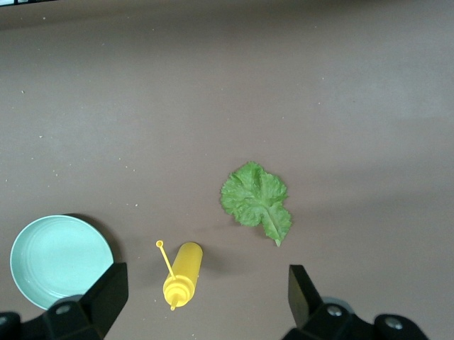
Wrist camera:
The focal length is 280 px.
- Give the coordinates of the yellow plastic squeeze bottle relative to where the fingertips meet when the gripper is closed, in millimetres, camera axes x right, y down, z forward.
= [-61, 110, 230]
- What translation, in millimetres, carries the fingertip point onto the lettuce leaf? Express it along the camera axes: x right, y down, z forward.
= [56, -18, 356]
